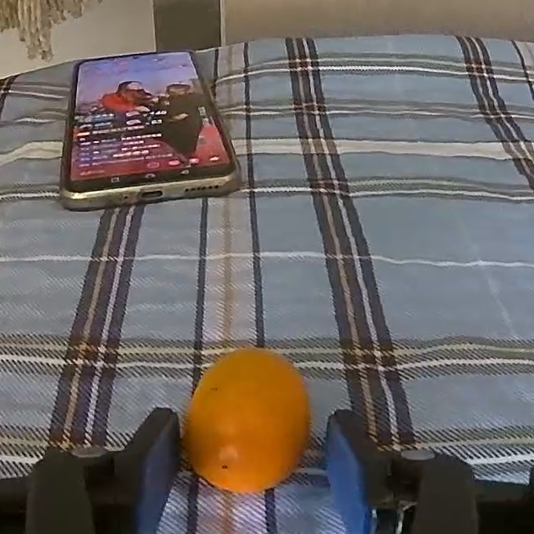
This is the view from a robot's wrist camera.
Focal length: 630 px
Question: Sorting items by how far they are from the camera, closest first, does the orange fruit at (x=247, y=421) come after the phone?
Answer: no

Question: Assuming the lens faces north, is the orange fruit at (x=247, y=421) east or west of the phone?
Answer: east

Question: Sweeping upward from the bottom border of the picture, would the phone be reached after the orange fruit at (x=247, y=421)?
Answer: yes

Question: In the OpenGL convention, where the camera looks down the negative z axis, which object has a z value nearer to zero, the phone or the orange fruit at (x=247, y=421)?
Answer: the orange fruit

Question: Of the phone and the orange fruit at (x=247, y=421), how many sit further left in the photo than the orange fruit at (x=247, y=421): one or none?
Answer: one

